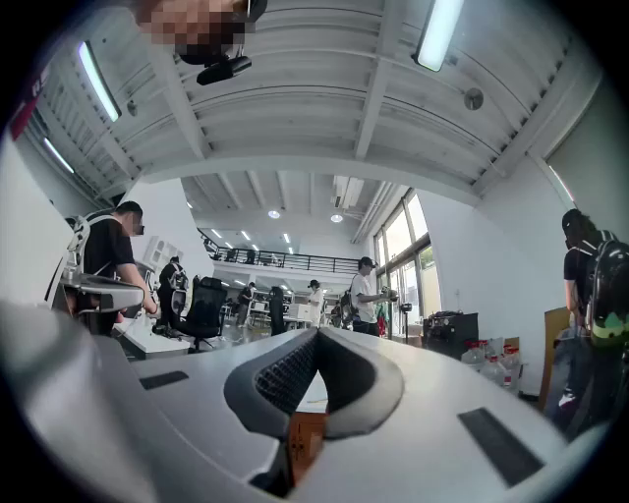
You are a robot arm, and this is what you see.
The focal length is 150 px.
the spot at 422,304 vs the spot at 438,316 depth delta: 5 feet
viewer distance to the spot at 435,243: 9 feet
the spot at 438,316–the spot at 435,148 distance: 7 feet
